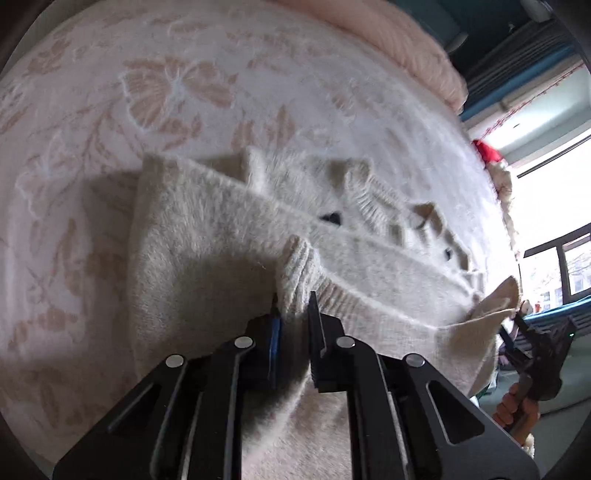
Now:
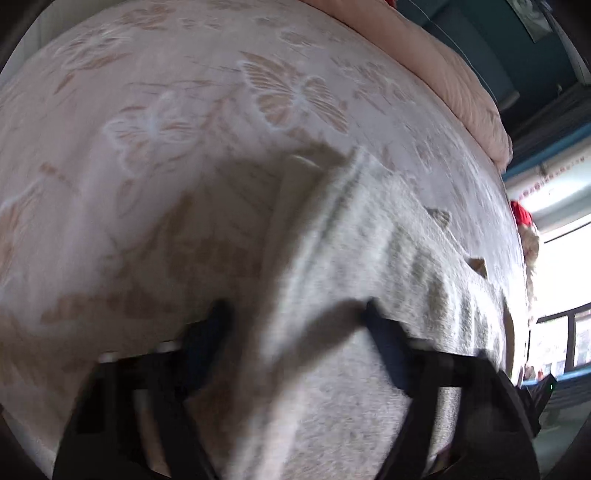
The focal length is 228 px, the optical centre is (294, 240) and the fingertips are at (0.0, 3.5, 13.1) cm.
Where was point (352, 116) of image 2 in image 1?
[242, 87]
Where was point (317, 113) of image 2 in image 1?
[196, 97]
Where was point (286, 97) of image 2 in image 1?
[162, 93]
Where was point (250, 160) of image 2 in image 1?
[120, 170]
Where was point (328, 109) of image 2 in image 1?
[211, 88]
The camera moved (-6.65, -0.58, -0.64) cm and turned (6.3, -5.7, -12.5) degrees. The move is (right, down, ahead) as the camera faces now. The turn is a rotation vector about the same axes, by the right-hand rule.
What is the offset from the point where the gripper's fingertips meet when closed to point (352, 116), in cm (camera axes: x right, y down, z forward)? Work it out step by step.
In image 1: (242, 87)
Lens distortion: too large to triangulate
Estimated depth ≈ 22.1 cm
Right of the camera ≈ 6.5 cm
Down from the camera ≈ -13.8 cm
From the fingertips = (right, down, depth) - fingertips = (6.5, -13.8, 22.1) - (0.0, 3.5, 13.1) = (6.5, -17.3, 9.0) cm
Between the fingers? no
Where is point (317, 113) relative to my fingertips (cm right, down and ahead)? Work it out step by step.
In image 1: (196, 97)
Lens distortion: too large to triangulate
Estimated depth ≈ 19.2 cm
Right of the camera ≈ 2.2 cm
Down from the camera ≈ -12.1 cm
From the fingertips = (right, down, depth) - fingertips = (2.2, -12.1, 19.2) - (0.0, 3.5, 13.1) = (2.2, -15.6, 6.1) cm
Between the fingers? no
